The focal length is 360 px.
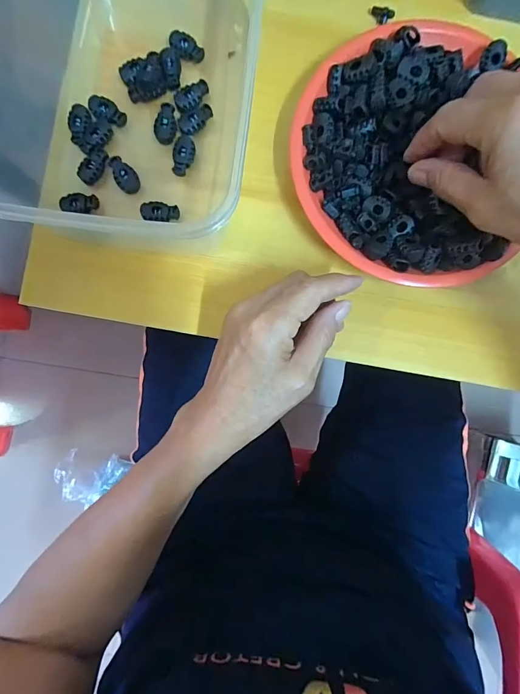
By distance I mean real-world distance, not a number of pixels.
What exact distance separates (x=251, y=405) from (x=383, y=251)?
149 millimetres

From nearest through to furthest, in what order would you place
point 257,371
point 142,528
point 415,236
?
point 257,371, point 142,528, point 415,236

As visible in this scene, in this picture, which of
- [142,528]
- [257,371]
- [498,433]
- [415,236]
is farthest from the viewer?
[498,433]

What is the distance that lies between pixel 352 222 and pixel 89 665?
1.159ft

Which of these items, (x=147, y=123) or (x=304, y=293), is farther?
(x=147, y=123)

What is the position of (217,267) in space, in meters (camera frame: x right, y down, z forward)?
(-0.034, -0.064, 0.292)

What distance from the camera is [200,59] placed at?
289mm

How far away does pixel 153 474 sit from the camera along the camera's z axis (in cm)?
24.7

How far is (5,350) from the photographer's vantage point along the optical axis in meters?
0.803

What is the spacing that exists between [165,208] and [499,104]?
21.6 centimetres

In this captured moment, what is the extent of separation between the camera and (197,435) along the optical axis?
23.8 cm

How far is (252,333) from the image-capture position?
214mm

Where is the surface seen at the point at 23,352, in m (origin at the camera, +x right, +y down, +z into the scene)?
(-0.523, 0.013, 0.803)

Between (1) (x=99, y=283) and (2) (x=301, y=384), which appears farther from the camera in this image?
(1) (x=99, y=283)

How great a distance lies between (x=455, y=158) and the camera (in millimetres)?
237

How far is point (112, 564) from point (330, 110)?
35.5cm

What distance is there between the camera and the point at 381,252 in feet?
0.875

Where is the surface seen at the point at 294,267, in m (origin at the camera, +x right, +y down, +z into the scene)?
(0.028, -0.064, 0.295)

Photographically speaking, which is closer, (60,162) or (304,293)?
(304,293)

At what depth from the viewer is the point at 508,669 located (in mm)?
339

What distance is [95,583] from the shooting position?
0.246 m

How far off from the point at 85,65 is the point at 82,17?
34mm

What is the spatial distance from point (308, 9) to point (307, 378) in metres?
0.308
